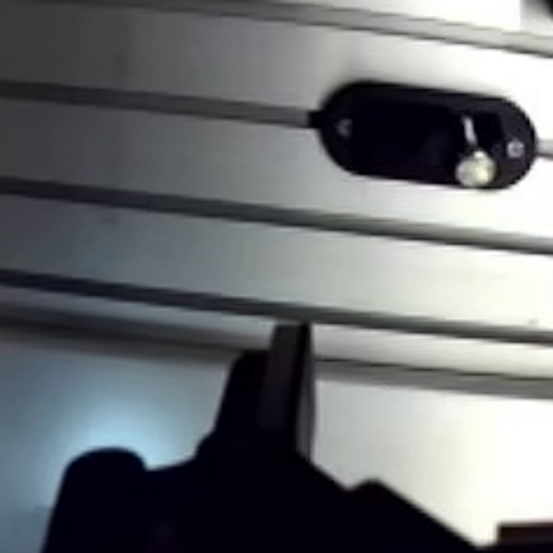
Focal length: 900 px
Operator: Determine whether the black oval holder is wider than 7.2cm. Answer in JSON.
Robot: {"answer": false}
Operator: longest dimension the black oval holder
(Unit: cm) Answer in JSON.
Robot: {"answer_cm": 11.3}
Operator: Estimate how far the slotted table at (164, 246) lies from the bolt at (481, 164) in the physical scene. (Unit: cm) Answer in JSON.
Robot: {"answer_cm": 16.6}
